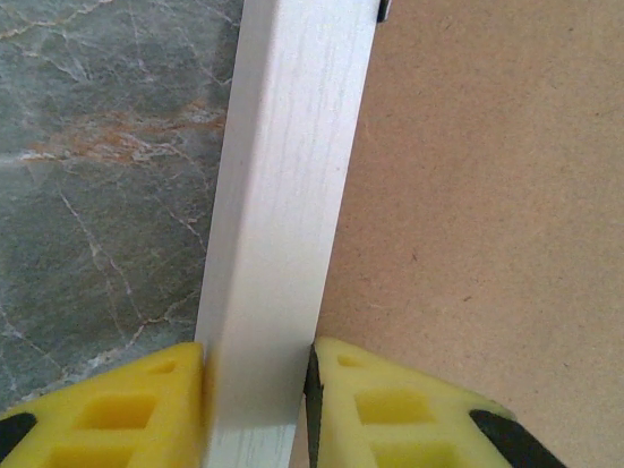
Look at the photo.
### Advance the TCP 80 mm along its approach direction: would it remain short of the backing board seen at x=466, y=207? (Y/N)
N

### For alignment with the backing board seen at x=466, y=207, is a left correction of the hand required? (Y/N)
N

### As viewed from the wrist camera, by how much is the backing board seen at x=466, y=207 above or below the gripper's line?
Moving 17 mm up aligns it.

